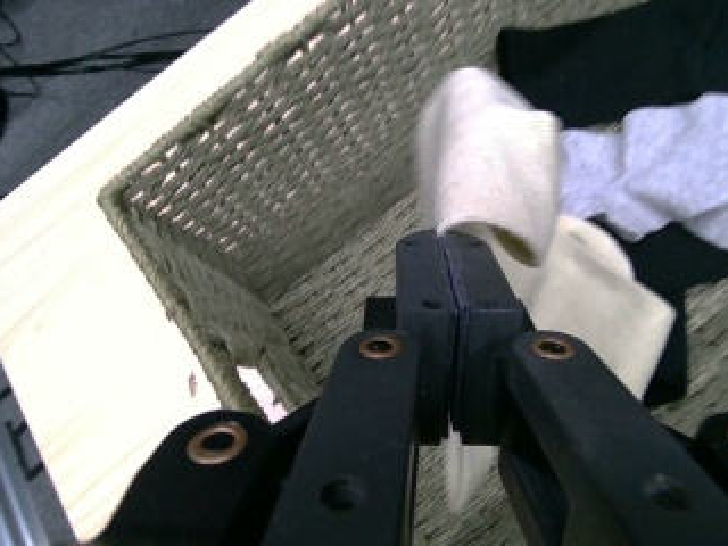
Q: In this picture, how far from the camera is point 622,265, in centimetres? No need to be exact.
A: Depth: 24 cm.
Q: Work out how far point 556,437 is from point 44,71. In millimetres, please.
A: approx 1645 mm
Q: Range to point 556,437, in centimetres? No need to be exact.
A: That's 6 cm.
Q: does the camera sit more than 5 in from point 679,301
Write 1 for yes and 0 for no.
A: 1
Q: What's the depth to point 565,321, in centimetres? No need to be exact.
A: That's 24 cm.
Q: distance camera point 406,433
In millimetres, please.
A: It's 59 mm away.
